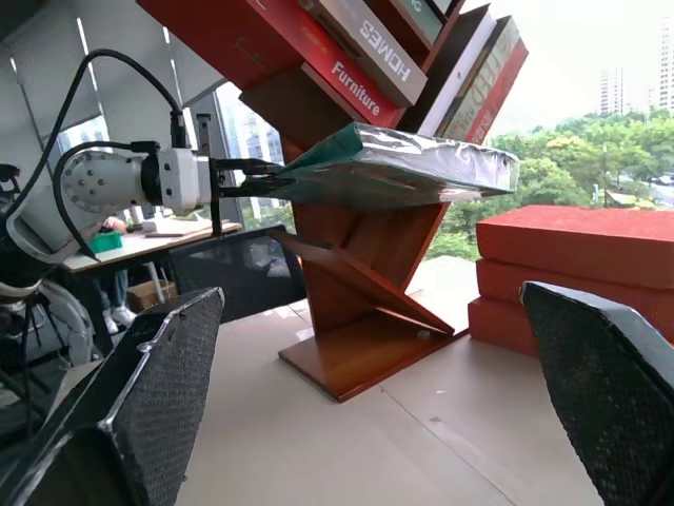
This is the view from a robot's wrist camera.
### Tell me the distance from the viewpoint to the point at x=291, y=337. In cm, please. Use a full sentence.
Looking through the camera, the point at x=291, y=337 is about 66.7 cm away.

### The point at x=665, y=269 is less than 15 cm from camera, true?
no

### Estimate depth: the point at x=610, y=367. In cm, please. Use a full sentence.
From the lens, the point at x=610, y=367 is about 6.9 cm away.

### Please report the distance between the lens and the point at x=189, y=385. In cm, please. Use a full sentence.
Measured from the camera, the point at x=189, y=385 is 7.9 cm away.

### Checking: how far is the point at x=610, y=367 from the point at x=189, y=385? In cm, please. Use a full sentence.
The Euclidean distance from the point at x=610, y=367 to the point at x=189, y=385 measures 7.5 cm.

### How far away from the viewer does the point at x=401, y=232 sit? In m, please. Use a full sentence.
Relative to the camera, the point at x=401, y=232 sits at a depth of 0.543 m.

